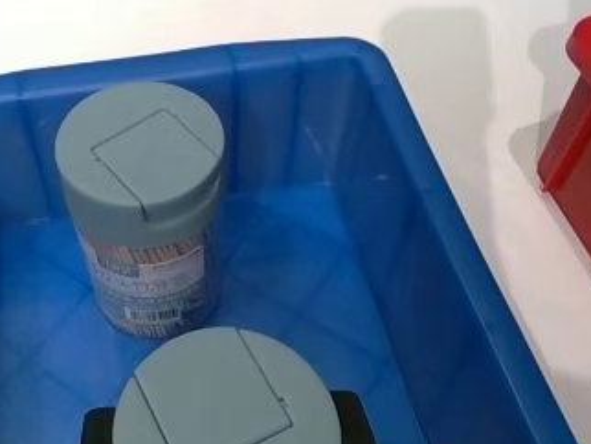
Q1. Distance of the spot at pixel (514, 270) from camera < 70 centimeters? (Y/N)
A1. Y

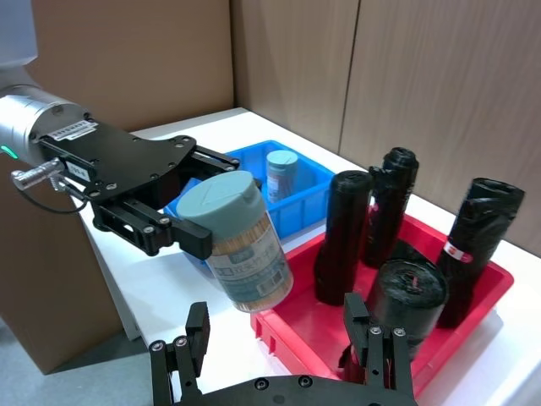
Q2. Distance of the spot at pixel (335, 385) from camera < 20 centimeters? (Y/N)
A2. Y

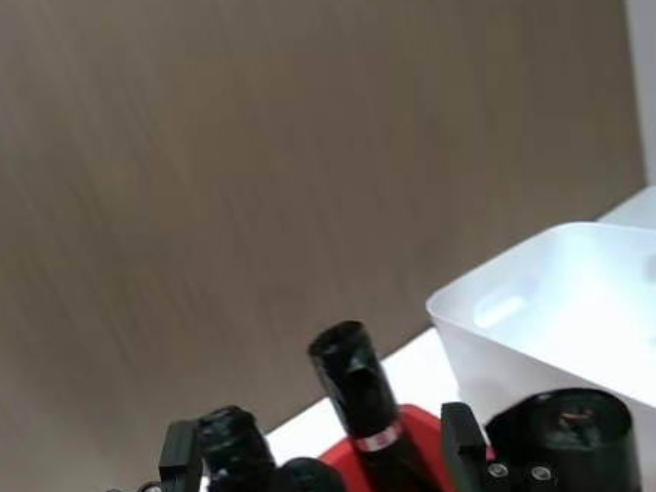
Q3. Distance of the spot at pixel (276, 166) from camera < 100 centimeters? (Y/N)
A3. Y

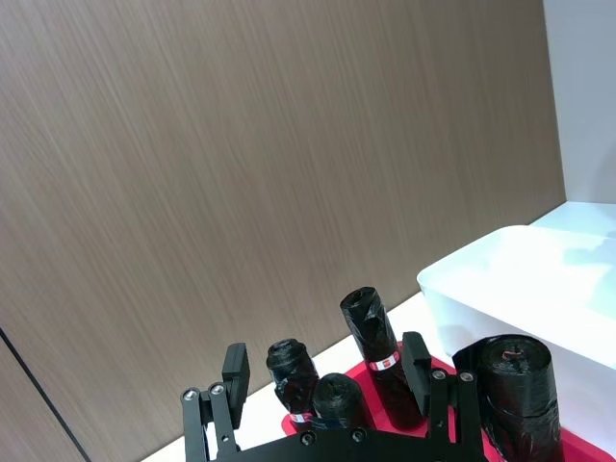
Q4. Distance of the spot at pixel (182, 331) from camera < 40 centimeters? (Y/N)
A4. N

